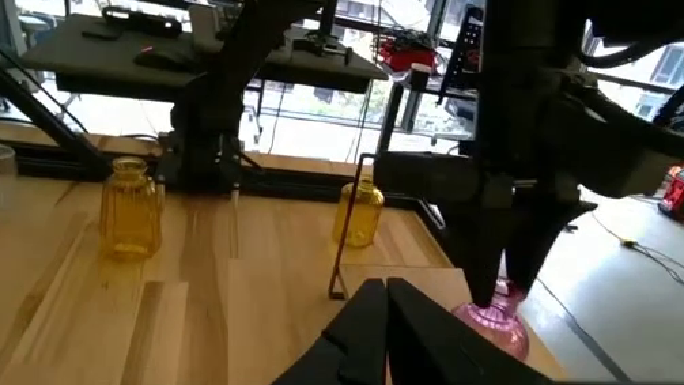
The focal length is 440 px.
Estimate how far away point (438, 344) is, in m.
0.070
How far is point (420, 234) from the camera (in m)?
0.712
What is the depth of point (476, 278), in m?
0.285
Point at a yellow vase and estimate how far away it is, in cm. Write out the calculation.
Position in the image: (129, 222)
Edges: (131, 158), (131, 259)
Span in pixels = 259 - 158 = 101 px
Actual span ≈ 11.4 cm
Distance = focal length · actual span / span in pixels = 440 · 11.4 / 101 = 49.7 cm
